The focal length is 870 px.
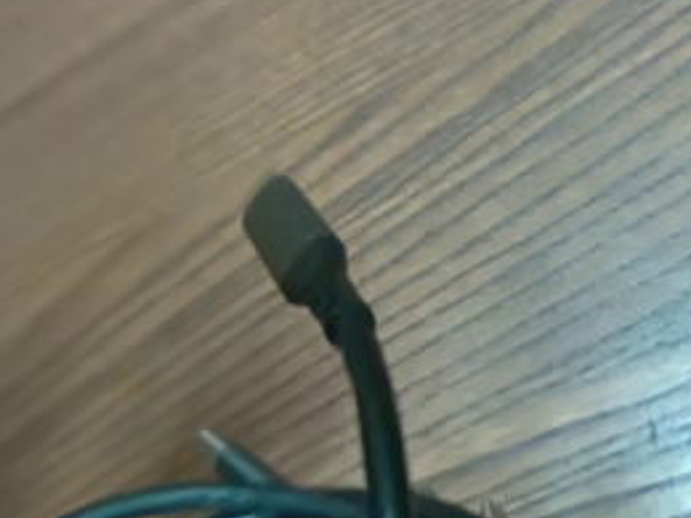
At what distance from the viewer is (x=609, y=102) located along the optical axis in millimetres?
260

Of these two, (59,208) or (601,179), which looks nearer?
(601,179)

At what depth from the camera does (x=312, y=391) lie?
27.4 centimetres

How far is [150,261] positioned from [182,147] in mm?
45

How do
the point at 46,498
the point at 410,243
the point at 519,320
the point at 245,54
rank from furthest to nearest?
the point at 245,54 → the point at 46,498 → the point at 410,243 → the point at 519,320

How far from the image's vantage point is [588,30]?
0.888 ft

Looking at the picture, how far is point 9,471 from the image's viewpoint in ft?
1.048

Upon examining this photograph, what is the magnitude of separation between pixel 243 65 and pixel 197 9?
0.123ft

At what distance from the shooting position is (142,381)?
1.001 feet

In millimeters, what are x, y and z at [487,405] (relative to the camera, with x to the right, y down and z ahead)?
(42, 43, 247)

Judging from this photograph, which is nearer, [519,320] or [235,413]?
[519,320]

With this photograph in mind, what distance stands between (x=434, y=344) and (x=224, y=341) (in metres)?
0.076

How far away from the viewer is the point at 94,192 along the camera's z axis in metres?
0.343

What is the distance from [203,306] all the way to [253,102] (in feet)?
0.254

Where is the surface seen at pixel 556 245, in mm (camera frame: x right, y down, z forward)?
(63, -4, 253)

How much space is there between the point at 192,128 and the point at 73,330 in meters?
0.087

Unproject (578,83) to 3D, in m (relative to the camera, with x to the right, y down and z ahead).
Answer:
(0.073, -0.055, 0.267)

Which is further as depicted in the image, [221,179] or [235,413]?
[221,179]

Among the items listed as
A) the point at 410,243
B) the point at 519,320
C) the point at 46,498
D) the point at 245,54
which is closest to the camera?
the point at 519,320

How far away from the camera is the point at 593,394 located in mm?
235

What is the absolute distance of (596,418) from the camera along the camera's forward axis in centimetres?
23.2

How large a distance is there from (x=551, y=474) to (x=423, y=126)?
121mm

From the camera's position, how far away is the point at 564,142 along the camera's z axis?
26.2 cm
